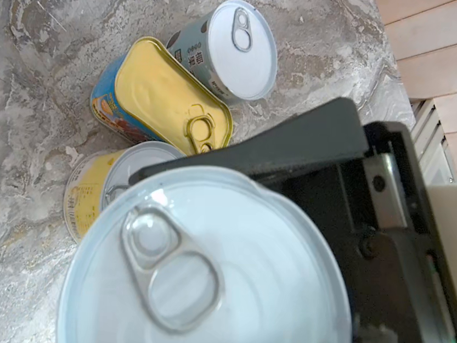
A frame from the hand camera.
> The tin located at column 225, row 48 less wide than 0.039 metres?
Nope
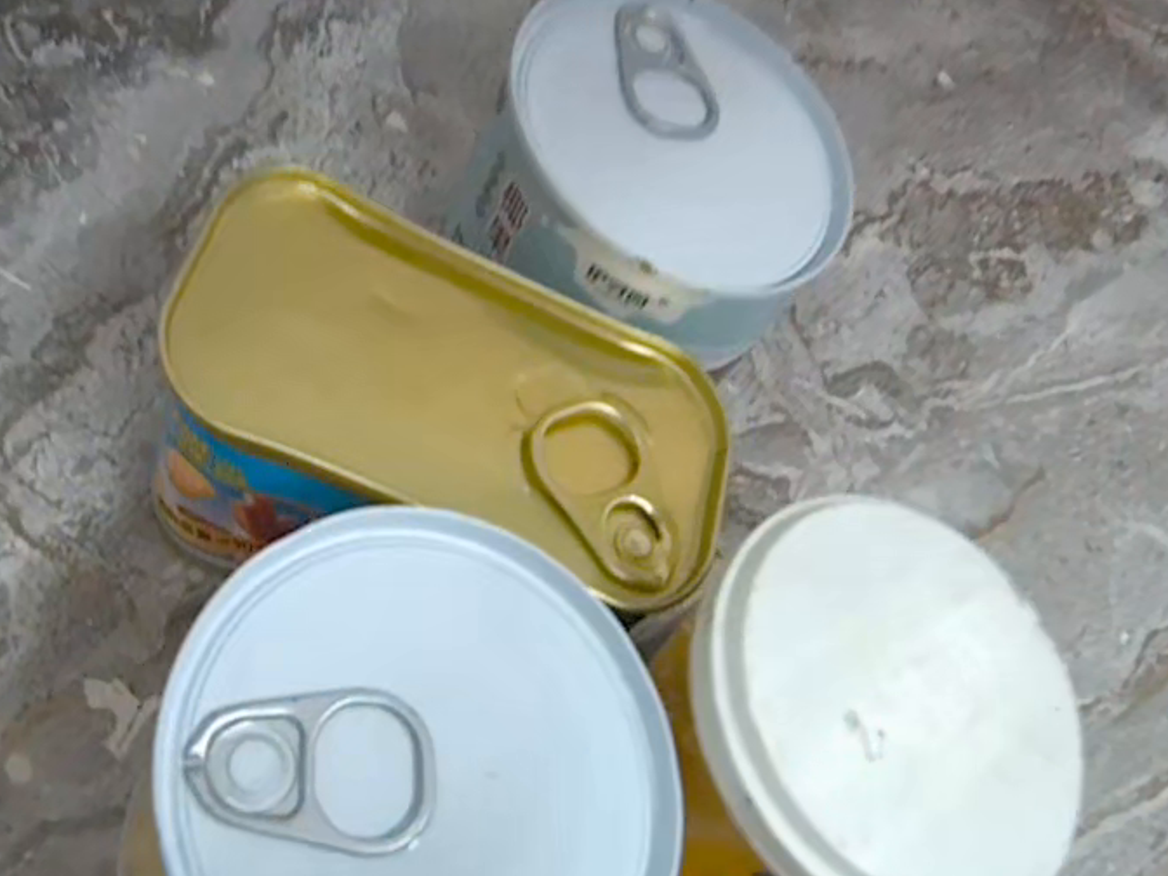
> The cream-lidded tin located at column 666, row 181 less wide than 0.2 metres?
Yep
